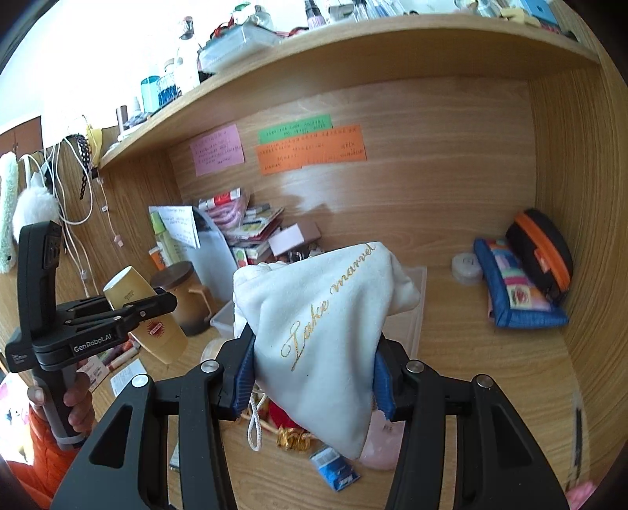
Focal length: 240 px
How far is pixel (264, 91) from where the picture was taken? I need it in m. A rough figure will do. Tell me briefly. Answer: The camera is 0.26 m from pixel (264, 91).
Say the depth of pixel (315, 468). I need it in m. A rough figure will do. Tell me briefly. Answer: Close to 0.17 m.
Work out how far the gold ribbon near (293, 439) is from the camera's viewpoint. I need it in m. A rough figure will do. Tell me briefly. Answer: 0.19 m from the camera.
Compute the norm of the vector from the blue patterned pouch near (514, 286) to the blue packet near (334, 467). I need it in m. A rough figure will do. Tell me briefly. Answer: 0.29 m
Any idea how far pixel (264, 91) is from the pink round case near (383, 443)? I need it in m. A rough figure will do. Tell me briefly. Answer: My estimate is 0.41 m.
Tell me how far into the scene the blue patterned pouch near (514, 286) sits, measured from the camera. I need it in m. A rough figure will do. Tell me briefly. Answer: Approximately 0.23 m.
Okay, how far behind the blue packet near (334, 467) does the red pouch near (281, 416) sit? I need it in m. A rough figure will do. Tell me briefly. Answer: Estimated 0.05 m.
